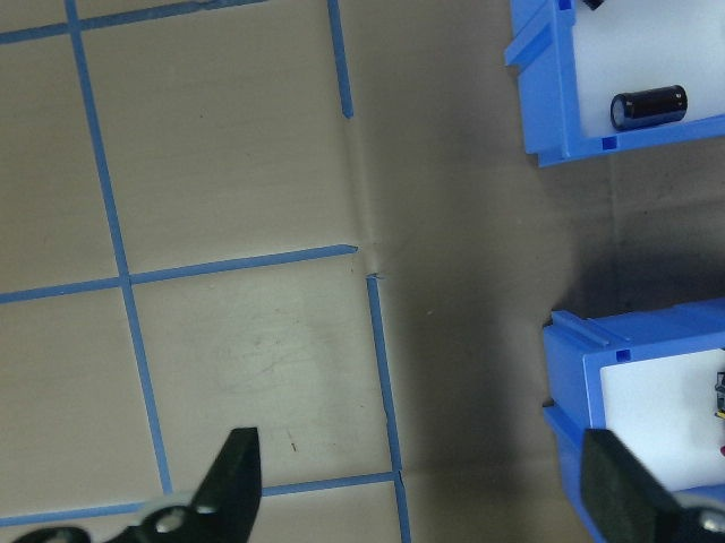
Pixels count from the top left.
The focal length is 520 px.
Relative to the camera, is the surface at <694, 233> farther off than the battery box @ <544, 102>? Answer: Yes.
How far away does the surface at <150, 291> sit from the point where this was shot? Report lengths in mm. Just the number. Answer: 513
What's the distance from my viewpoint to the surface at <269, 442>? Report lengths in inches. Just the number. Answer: 20.9
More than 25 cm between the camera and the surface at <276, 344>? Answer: Yes.
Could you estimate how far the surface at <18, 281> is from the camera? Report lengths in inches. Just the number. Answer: 20.3
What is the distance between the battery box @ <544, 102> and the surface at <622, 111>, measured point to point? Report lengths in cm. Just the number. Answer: 8.1
